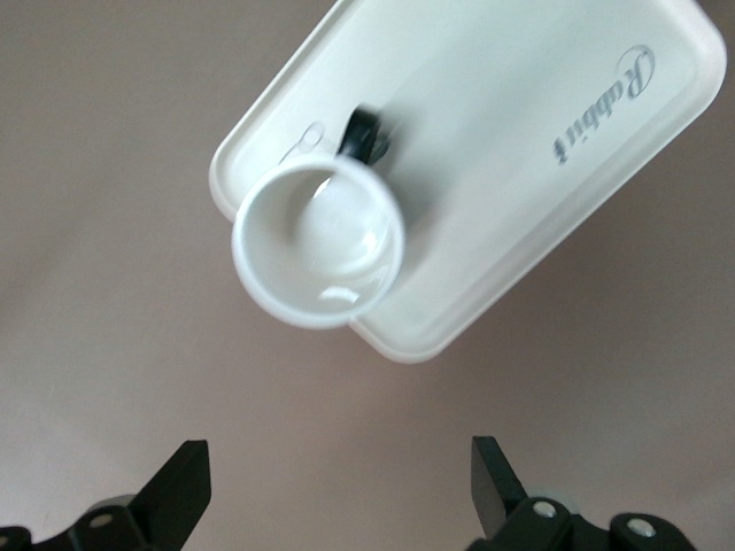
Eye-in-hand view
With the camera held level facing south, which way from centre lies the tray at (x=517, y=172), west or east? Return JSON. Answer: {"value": "west"}
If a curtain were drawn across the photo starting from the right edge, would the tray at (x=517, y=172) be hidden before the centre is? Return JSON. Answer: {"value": "yes"}
